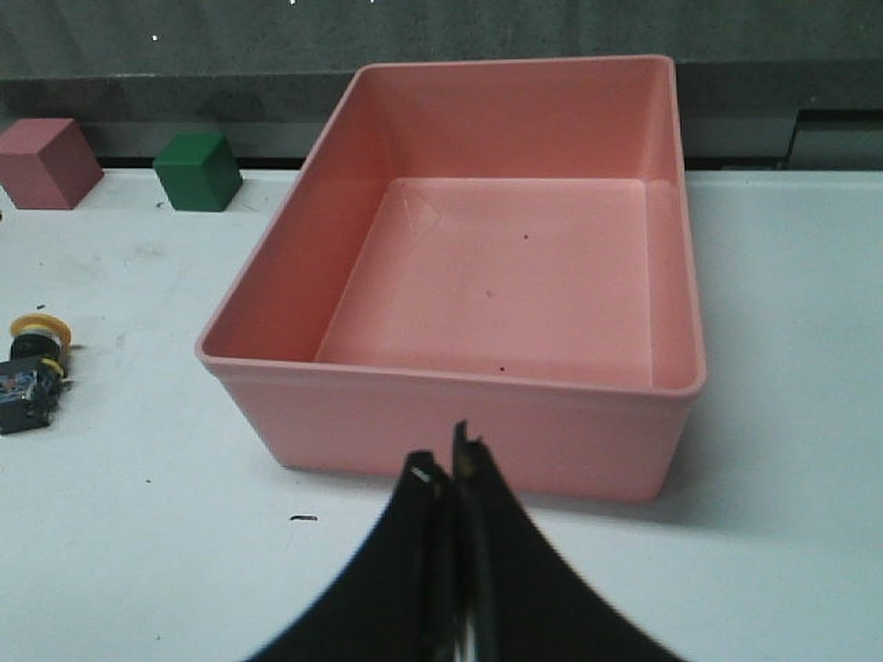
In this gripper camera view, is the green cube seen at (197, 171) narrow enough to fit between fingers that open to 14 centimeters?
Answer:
Yes
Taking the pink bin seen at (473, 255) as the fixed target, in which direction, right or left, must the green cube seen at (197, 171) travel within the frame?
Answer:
Right
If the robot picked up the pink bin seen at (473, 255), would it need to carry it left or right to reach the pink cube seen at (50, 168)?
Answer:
Left
